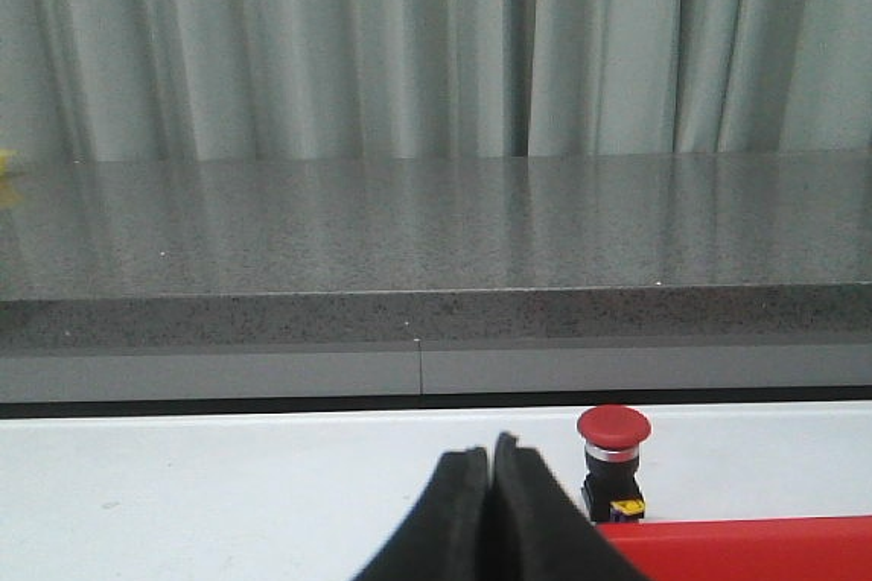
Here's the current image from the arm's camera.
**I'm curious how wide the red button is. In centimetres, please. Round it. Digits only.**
4

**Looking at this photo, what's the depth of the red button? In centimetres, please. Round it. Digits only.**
39

